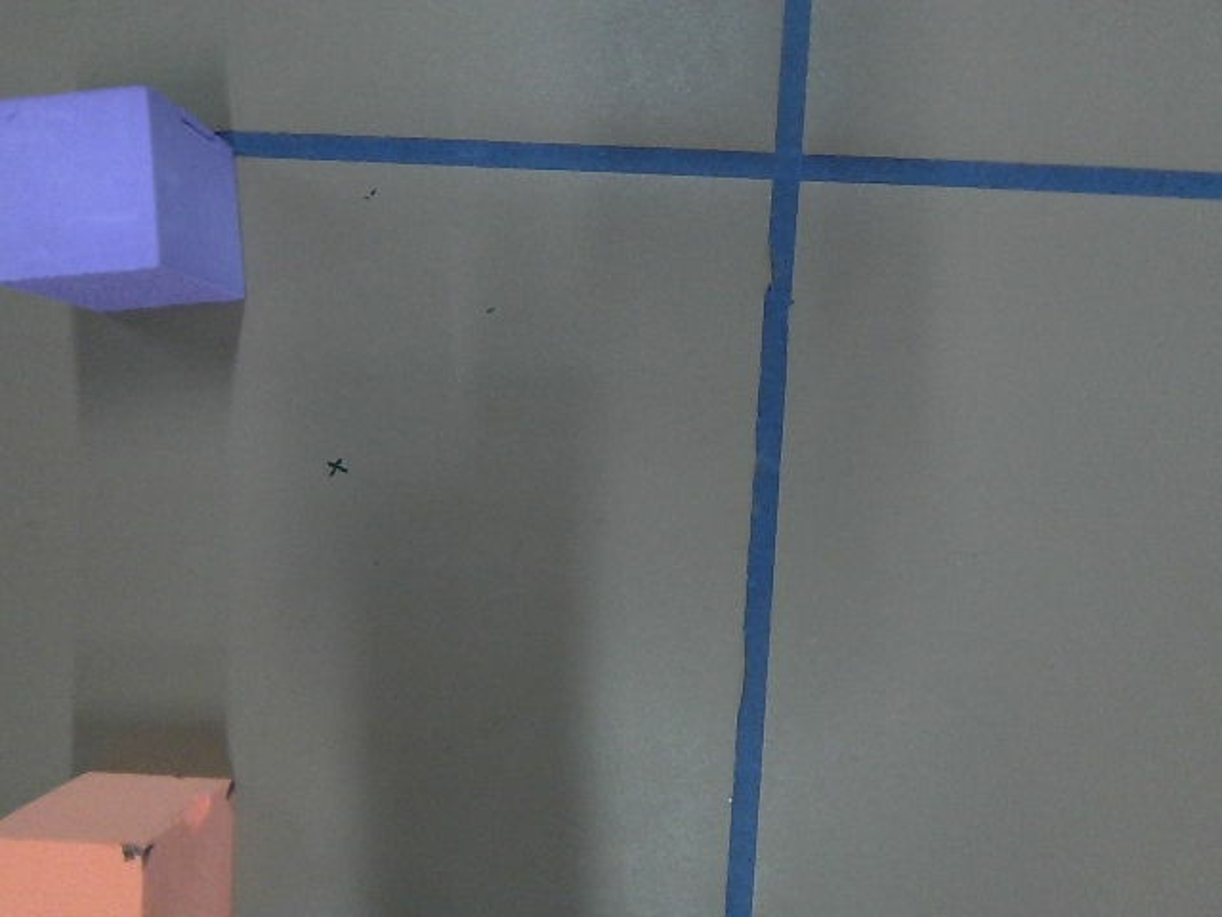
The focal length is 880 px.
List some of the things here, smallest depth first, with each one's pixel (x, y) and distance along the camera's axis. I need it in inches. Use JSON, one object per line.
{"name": "orange cube", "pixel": [96, 845], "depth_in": 11.2}
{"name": "purple cube", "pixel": [111, 199], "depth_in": 11.2}

